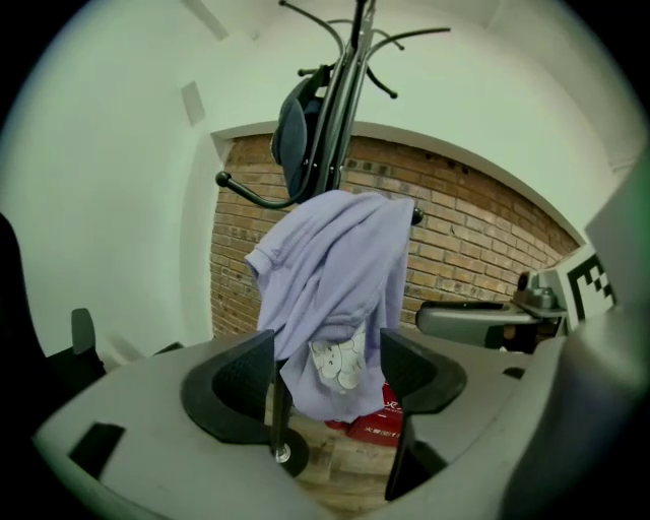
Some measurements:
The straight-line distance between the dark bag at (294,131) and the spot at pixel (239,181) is 0.72 metres.
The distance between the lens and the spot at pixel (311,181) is 0.20 metres.
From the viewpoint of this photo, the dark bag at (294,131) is 0.17 metres away.
